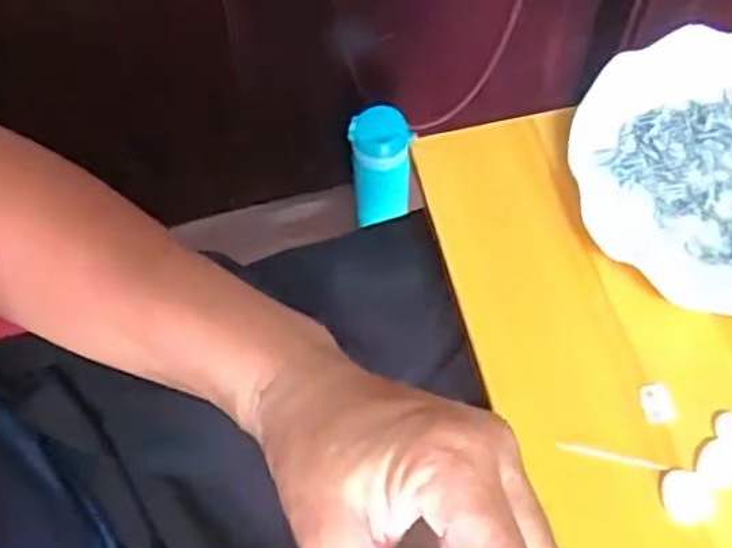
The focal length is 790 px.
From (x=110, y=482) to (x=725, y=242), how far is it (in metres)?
0.344

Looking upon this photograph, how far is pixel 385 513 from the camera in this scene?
0.257 m

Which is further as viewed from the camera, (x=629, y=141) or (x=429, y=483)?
(x=629, y=141)

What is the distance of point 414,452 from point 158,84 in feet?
2.610

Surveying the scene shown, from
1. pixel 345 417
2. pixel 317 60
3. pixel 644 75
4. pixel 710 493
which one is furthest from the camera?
pixel 317 60

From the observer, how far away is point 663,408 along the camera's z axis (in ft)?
1.249

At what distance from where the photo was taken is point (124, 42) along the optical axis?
35.65 inches

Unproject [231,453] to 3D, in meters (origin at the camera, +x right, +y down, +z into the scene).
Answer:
(-0.072, 0.097, 0.418)

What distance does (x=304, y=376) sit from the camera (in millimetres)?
293

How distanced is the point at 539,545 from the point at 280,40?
28.61 inches

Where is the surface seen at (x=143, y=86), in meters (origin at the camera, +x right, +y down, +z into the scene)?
(-0.270, -0.228, 0.943)

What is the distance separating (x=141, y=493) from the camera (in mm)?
407

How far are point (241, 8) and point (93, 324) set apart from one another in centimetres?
59.8

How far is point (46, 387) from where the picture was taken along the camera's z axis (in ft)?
1.355

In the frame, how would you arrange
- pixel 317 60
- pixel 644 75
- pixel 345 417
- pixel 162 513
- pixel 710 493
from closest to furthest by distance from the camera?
pixel 345 417, pixel 710 493, pixel 162 513, pixel 644 75, pixel 317 60

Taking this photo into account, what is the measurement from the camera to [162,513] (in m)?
0.406

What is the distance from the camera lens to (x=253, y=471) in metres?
0.415

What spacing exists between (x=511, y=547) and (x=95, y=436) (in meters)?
0.255

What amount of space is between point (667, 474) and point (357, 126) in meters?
0.534

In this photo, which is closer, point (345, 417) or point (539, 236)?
point (345, 417)

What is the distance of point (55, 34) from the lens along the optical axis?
0.894 m

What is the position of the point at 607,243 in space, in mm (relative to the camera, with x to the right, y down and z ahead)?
(122, -15, 404)
